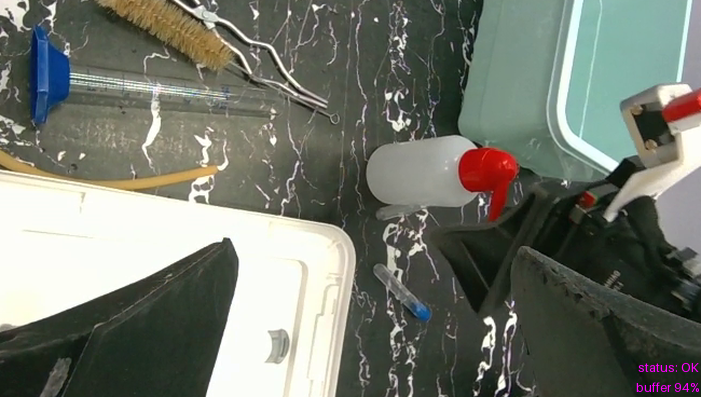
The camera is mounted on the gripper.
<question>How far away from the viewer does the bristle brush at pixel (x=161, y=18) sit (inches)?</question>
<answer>Approximately 13.0 in.</answer>
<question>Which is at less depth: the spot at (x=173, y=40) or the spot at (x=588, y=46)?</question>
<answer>Should be the spot at (x=173, y=40).</answer>
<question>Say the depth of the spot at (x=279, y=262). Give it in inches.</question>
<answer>It's roughly 15.6 in from the lens.</answer>
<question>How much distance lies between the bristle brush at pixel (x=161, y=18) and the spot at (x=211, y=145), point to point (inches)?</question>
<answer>The distance is about 3.8 in.</answer>
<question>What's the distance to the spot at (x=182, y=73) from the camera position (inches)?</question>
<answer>The camera is 14.1 in from the spot at (x=182, y=73).</answer>
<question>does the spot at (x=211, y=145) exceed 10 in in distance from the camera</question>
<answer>yes</answer>
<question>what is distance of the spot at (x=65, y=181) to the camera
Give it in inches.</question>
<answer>I'd say 12.2 in.</answer>
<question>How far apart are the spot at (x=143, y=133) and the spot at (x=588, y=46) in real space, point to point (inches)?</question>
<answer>They're about 21.4 in apart.</answer>
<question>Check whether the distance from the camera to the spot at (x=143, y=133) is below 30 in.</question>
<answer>yes</answer>
